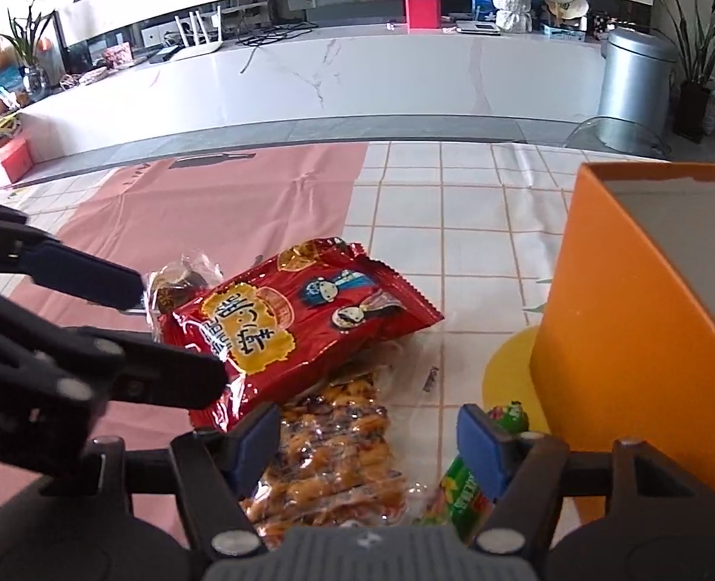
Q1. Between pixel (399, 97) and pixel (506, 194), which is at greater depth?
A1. pixel (399, 97)

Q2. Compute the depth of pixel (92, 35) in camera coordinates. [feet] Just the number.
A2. 5.2

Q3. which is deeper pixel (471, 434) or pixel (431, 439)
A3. pixel (431, 439)

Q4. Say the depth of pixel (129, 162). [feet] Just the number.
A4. 5.0

